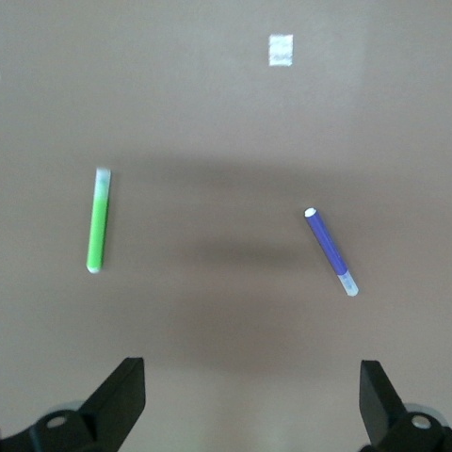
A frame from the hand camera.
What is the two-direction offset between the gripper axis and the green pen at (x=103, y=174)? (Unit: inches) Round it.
left by 8; up by 4

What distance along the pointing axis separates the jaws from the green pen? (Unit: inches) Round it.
11

